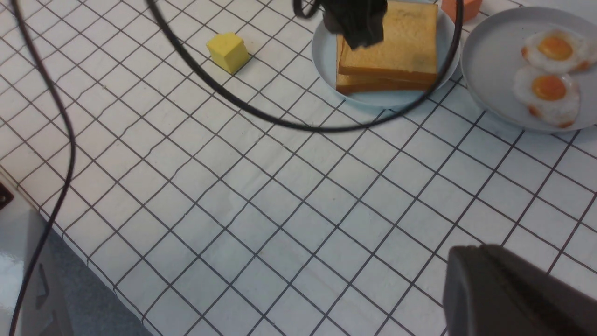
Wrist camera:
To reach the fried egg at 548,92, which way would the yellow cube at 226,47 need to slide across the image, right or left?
right
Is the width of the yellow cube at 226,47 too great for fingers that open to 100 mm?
No
